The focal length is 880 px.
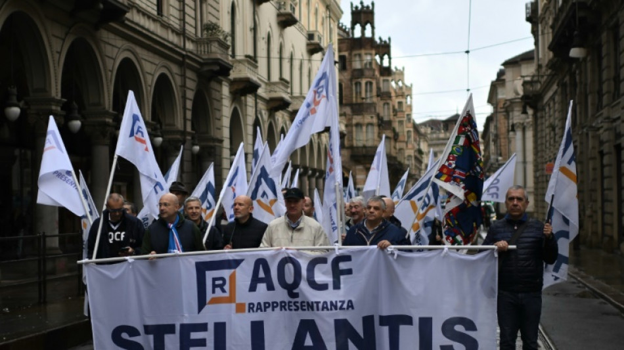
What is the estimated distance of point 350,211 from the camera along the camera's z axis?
39.0ft

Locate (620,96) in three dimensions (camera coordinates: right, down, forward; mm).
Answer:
(9008, -2283, 25828)

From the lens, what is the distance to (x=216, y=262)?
25.2 ft

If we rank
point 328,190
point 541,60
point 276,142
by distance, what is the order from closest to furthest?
point 328,190 → point 276,142 → point 541,60

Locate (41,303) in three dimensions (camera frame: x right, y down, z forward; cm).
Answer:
(-429, 204, 1401)

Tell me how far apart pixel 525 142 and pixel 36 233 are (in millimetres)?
63530

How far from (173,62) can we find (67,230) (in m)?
6.40

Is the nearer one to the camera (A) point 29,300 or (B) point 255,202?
(B) point 255,202

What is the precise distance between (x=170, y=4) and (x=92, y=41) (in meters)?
6.47

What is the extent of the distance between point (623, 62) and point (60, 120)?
15.5 metres

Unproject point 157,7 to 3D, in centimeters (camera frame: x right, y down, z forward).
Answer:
(-486, -528, 2789)

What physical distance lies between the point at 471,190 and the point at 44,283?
8162mm

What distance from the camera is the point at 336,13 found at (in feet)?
213

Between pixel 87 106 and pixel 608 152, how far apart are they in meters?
16.0

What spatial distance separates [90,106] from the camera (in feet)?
76.6

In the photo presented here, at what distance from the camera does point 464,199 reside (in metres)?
8.74

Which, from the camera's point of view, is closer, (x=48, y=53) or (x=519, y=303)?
(x=519, y=303)

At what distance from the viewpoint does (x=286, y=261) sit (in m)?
7.59

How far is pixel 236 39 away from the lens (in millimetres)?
36781

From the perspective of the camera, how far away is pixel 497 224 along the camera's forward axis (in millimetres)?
7902

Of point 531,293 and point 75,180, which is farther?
point 75,180

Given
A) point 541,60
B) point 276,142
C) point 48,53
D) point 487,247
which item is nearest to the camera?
point 487,247

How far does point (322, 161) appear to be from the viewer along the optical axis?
5912 cm
